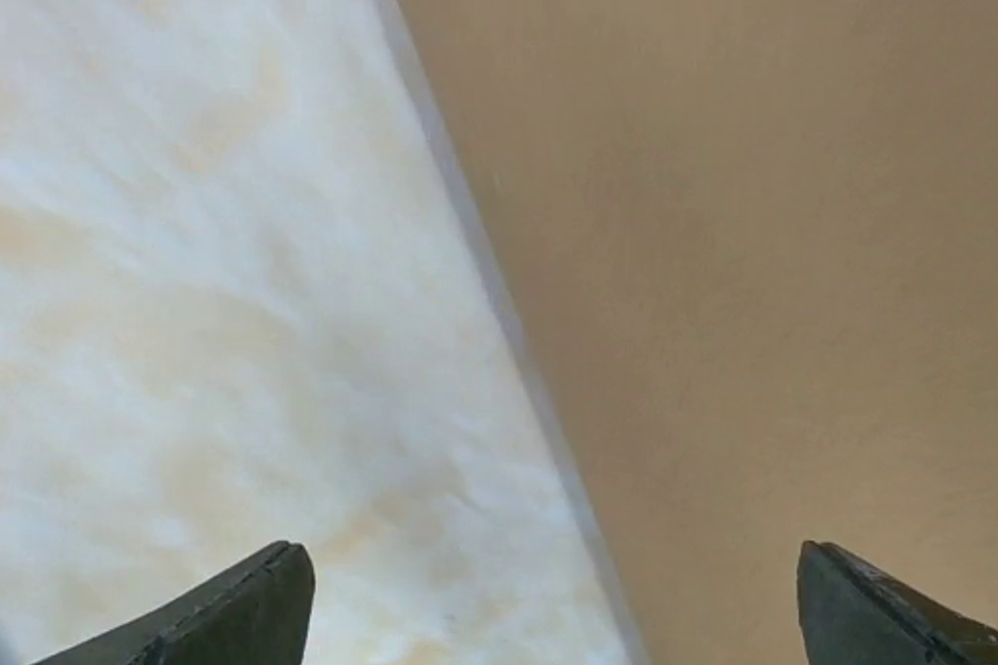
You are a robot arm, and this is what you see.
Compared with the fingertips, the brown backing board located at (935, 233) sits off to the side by 4.7 in right.
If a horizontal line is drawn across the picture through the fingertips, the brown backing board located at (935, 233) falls above it.
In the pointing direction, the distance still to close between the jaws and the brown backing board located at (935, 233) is 5.7 in.
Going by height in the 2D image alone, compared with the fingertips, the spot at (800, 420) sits higher.
